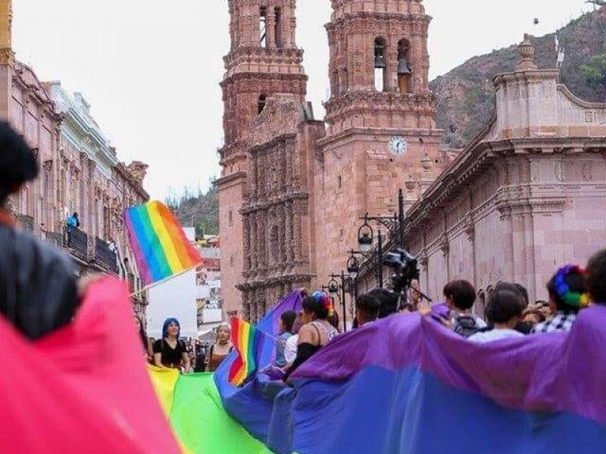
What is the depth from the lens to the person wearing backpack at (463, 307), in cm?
1098.4
